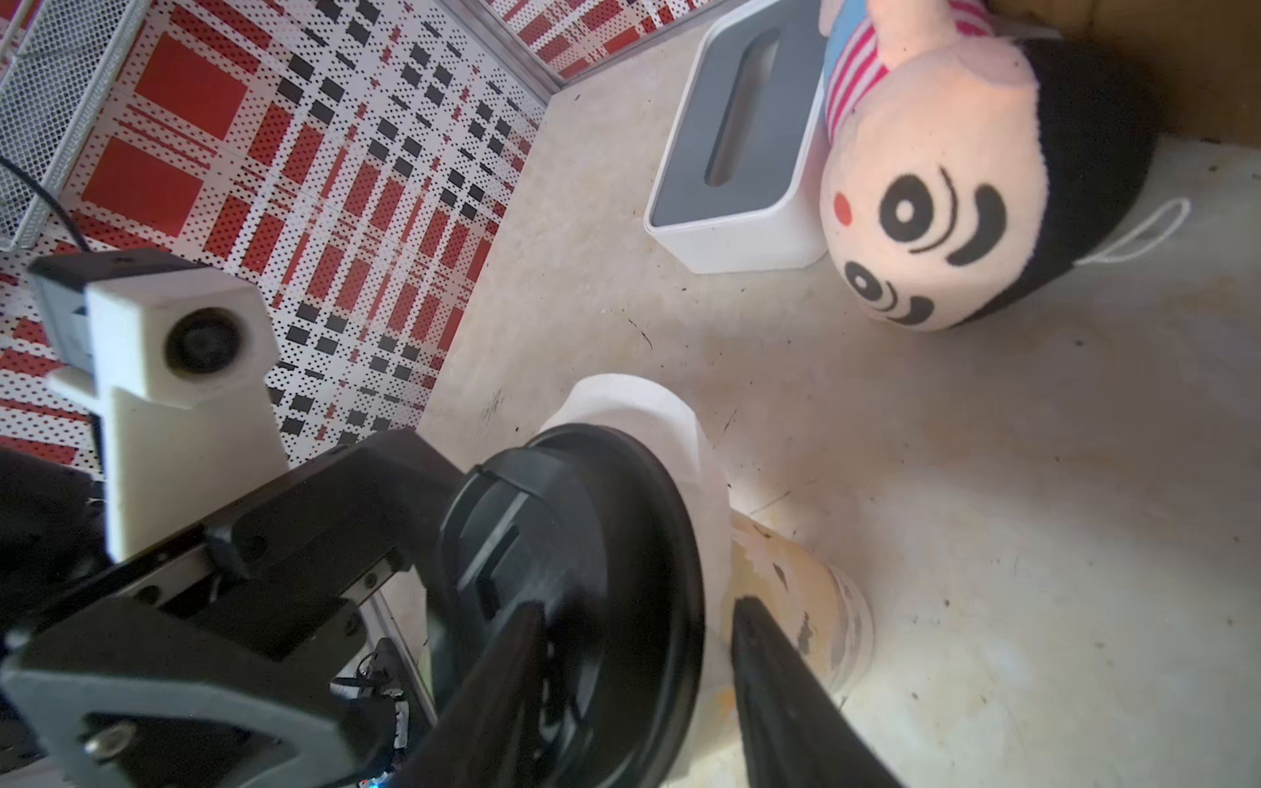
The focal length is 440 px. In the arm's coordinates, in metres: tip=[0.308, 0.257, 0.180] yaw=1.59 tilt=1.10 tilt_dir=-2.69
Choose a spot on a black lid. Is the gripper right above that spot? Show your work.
Black lid: at (567, 526)
Going straight down, the gripper lands at: (637, 639)
Error right in the image ≈ -0.009 m
Error up in the image ≈ 0.021 m
Image right, in the arm's axes = (cos(yaw), sin(yaw)) = (cos(1.59), sin(1.59)) = (-0.019, 1.000)
Image up, in the arm's axes = (-sin(yaw), cos(yaw)) = (-1.000, -0.019)
Move = error right · image right + error up · image up = -0.009 · (-0.019, 1.000) + 0.021 · (-1.000, -0.019) = (-0.021, -0.009) m
New position = tip + move = (0.308, 0.257) + (-0.021, -0.009) = (0.287, 0.248) m
Length of the move = √((-0.021)² + (-0.009)²) = 0.023 m
Lined up (within 0.02 m)? 0.023 ≥ 0.02, so no
